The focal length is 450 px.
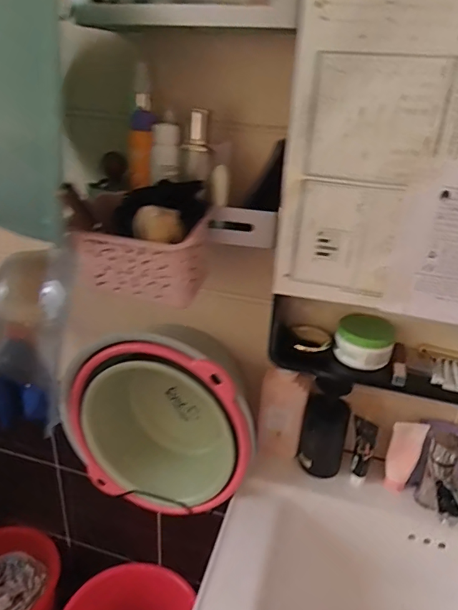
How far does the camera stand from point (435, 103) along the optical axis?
52.0cm

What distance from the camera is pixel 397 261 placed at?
1.974ft

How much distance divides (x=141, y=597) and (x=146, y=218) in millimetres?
1201

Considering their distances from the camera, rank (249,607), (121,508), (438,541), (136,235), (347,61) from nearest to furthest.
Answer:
(347,61), (136,235), (249,607), (438,541), (121,508)

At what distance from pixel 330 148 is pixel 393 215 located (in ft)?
0.386

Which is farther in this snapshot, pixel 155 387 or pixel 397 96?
pixel 155 387

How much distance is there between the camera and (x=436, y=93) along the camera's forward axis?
0.516 metres

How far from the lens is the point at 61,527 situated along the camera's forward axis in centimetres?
144.7

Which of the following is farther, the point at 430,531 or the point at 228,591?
the point at 430,531

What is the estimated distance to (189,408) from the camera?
3.165 ft

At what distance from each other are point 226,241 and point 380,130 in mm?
260

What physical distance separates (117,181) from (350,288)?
419mm

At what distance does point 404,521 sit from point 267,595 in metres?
0.281

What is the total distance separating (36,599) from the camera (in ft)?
4.290

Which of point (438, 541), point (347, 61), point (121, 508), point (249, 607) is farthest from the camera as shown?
point (121, 508)

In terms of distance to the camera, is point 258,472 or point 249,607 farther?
point 258,472

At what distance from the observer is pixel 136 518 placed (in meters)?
1.460

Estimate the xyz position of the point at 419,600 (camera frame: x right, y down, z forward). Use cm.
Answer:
(34.0, 52.6, 80.6)

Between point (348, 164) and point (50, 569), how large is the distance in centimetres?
138.0

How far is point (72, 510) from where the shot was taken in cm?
137.3

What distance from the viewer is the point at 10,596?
129.7 centimetres

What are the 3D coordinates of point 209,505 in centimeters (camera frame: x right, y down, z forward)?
(-3.6, 38.2, 86.1)

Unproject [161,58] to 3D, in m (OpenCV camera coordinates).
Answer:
(-0.100, -0.369, 0.676)
